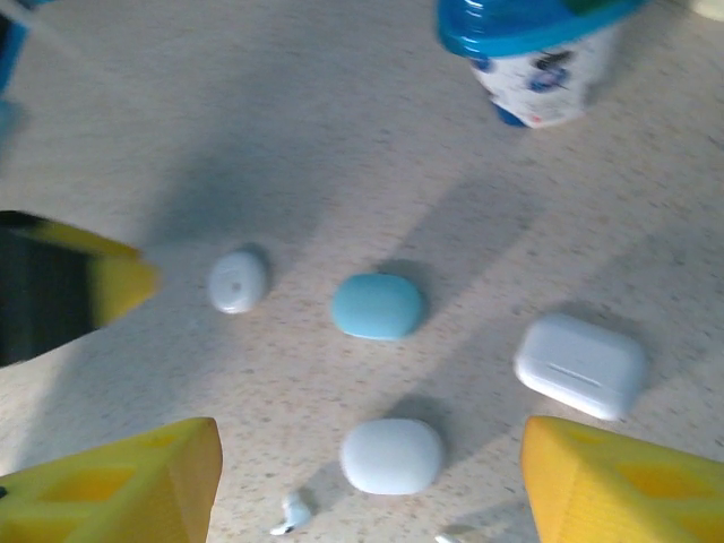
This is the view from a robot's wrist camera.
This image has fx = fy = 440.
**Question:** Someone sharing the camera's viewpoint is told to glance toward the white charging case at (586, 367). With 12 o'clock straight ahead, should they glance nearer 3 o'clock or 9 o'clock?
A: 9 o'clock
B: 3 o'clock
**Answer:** B

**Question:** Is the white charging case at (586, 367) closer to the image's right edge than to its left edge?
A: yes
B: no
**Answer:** A

